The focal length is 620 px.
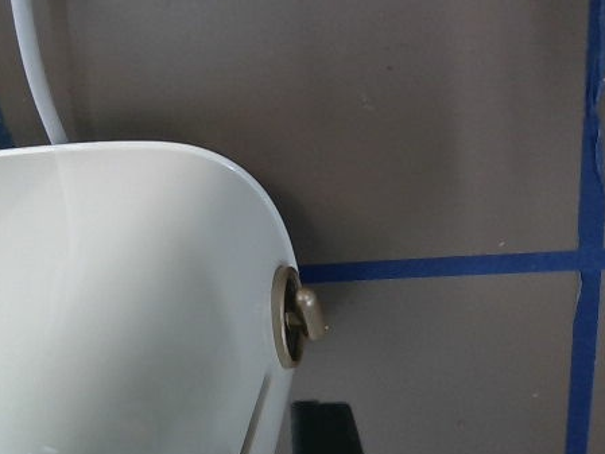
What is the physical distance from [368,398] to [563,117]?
165 mm

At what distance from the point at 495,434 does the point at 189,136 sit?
20.8cm

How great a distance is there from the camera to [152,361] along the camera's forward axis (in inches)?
6.38

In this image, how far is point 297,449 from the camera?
0.134 metres

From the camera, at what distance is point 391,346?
0.973ft

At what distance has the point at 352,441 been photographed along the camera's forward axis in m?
0.138

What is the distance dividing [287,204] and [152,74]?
0.077 metres

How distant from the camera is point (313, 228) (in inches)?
10.63

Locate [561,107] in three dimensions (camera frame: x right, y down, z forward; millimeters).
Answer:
(93, -43, 227)

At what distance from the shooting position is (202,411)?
171 mm

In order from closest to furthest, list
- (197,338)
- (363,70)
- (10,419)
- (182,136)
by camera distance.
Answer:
(10,419)
(197,338)
(363,70)
(182,136)

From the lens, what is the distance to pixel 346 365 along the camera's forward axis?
1.007ft

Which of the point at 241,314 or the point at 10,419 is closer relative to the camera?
the point at 10,419

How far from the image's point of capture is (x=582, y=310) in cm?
27.0

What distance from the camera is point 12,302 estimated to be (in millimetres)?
164

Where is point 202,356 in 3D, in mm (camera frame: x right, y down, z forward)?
(-28, 37, 177)

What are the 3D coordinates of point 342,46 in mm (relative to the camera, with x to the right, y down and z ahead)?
(15, -66, 228)

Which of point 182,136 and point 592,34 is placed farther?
point 182,136

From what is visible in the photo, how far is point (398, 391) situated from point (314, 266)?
8.2cm

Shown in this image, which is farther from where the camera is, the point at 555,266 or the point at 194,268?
the point at 555,266

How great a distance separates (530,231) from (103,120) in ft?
0.597

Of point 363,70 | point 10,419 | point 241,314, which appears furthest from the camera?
point 363,70

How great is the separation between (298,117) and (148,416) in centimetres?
13.3
